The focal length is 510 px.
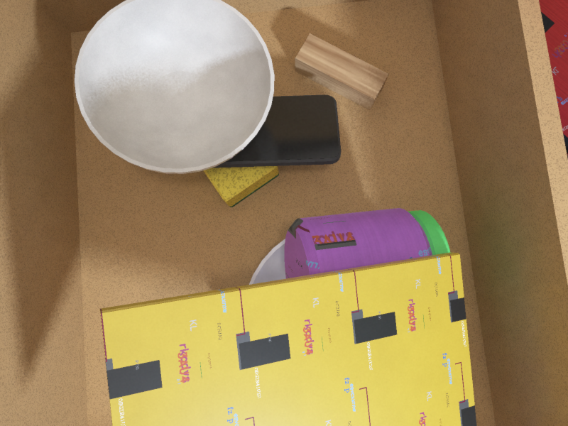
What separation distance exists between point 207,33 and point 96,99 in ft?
0.37

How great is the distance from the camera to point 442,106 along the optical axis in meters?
0.50

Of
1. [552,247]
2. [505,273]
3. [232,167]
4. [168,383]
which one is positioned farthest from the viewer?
[232,167]

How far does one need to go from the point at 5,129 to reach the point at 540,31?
0.39m

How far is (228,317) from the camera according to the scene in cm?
29.2

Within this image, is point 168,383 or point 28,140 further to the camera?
point 28,140

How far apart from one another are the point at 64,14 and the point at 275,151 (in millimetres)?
252

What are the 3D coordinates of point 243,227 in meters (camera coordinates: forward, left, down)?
(0.490, 0.040, 0.014)

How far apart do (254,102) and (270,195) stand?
0.327ft

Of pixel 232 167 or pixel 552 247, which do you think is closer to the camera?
pixel 552 247

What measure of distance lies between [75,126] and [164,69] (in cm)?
12.6

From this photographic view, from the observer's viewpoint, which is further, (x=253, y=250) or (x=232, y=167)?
(x=253, y=250)

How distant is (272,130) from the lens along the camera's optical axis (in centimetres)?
44.9

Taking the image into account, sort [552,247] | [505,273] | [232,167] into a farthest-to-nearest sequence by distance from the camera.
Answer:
[232,167] → [505,273] → [552,247]

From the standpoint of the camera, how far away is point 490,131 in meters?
0.40

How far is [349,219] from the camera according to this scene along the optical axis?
37.0 centimetres

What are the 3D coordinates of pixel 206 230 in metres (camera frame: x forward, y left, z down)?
(0.491, 0.075, 0.017)

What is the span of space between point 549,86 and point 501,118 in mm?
54

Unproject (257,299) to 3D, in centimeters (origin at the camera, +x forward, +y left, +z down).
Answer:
(29.9, 1.6, 5.1)

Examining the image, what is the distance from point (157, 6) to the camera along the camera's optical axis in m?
0.42

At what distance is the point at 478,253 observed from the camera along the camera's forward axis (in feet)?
1.50

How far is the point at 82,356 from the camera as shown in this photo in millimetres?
471

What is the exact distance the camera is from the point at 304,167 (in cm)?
49.6
